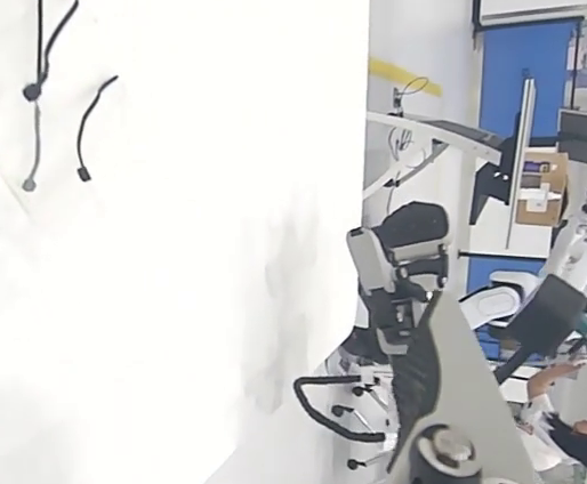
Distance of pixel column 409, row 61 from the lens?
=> 3.590 meters
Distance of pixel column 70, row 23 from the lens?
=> 0.238 meters
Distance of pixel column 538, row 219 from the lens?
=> 2.457 meters
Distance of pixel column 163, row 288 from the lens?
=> 0.322 meters
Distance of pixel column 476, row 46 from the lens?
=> 5.185 meters
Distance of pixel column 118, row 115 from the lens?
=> 0.274 meters
